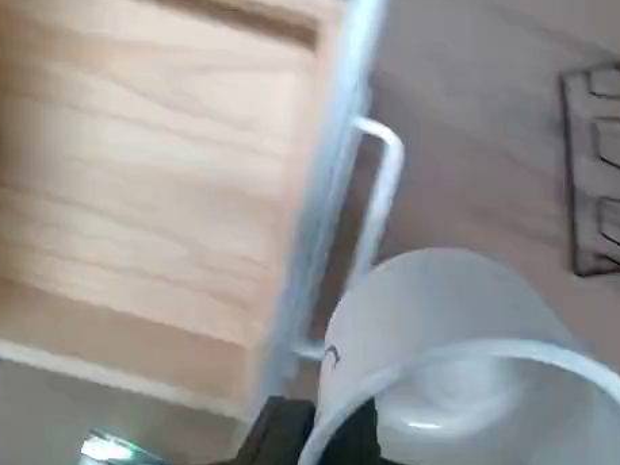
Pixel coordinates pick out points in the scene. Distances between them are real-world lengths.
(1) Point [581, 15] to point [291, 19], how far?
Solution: 13.0 inches
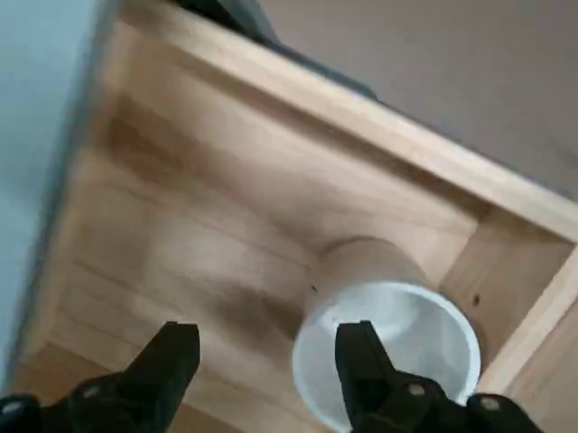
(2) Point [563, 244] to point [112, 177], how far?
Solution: 11.3 inches
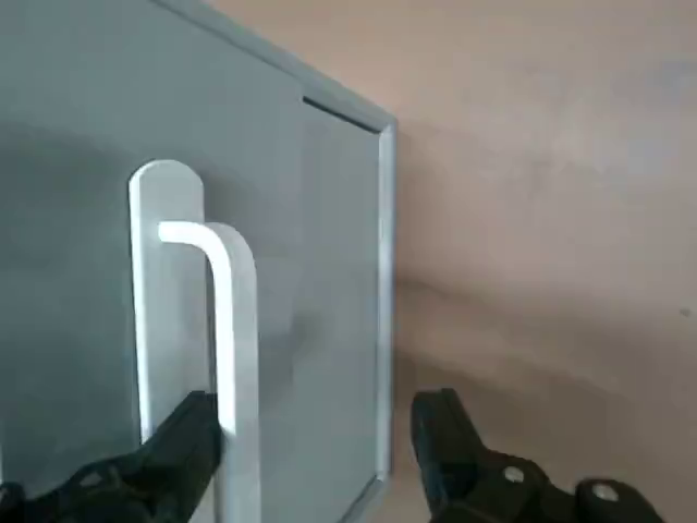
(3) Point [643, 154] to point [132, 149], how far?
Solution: 12.5 inches
